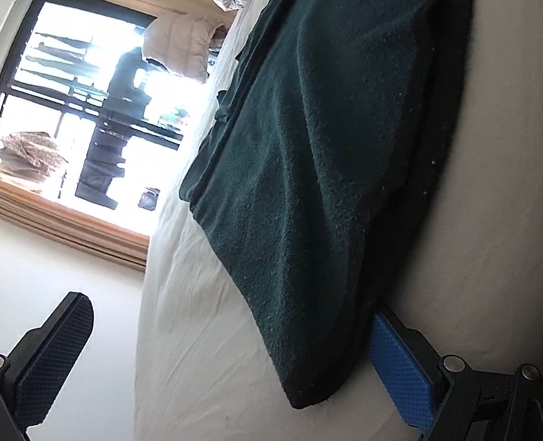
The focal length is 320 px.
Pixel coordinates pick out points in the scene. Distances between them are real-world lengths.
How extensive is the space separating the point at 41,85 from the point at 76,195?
1.383m

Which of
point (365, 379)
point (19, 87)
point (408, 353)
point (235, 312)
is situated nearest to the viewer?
point (408, 353)

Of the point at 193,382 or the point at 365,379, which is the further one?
the point at 193,382

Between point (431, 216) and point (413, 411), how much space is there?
0.230 feet

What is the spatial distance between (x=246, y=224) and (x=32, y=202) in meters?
2.905

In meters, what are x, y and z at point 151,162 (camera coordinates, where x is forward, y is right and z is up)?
(3.506, -1.388, 0.677)

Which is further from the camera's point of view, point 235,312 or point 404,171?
point 235,312

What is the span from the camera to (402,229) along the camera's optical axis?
0.382 feet

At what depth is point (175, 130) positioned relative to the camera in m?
2.993

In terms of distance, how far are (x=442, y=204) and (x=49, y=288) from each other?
234.8 cm

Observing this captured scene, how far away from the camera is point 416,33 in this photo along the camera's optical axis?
117 millimetres

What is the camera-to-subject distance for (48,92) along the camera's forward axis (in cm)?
239.9

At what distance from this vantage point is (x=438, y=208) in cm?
10.9

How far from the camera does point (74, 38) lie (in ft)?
8.417

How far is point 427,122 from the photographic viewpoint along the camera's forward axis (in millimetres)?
117

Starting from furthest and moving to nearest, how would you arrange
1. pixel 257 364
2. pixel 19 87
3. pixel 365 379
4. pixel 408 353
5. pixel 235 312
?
pixel 19 87 > pixel 235 312 > pixel 257 364 > pixel 365 379 > pixel 408 353

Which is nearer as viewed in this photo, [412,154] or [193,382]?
[412,154]

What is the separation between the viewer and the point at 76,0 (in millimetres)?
2067

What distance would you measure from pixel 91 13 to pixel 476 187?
3395 millimetres

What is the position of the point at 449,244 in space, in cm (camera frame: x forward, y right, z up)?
(9.9, 6.2, -0.9)

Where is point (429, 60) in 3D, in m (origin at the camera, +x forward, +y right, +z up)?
(0.116, 0.071, 0.067)

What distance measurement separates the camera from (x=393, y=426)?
86 mm

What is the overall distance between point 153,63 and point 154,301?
235.7cm
